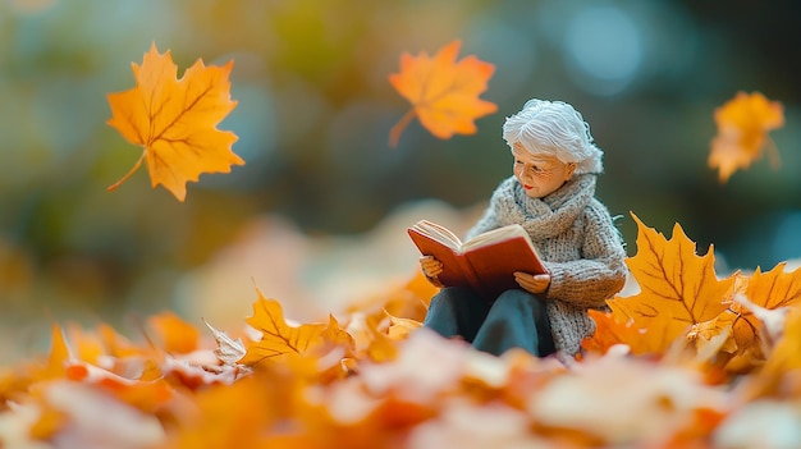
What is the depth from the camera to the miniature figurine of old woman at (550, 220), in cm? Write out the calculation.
Edges: (535, 99), (535, 356)
Real size across the line of sight ≈ 10.4 cm
Apparent size = 356 − 99 = 257 px
Focal length ≈ 1730 px
Depth = focal length × real size / apparent size = 1730 × 10.4 / 257 = 70.0 cm
